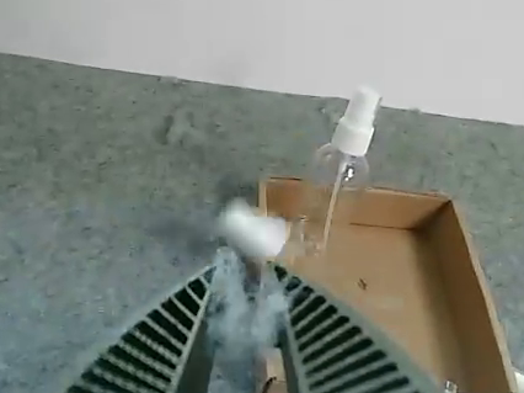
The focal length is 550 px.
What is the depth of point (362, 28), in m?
0.496
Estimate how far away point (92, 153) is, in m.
0.451
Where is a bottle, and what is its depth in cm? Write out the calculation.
Position in the image: (337, 179)
Edges: (311, 163), (368, 180)
Apparent span = √((368 − 311)² + (180 − 163)²) = 59 px
Actual span ≈ 4.0 cm
Distance = focal length × actual span ÷ apparent span = 550 × 4.0 ÷ 59 = 37.3 cm
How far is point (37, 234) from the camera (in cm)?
39.3
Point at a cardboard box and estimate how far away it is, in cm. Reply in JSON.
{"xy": [402, 265], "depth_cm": 42.6}
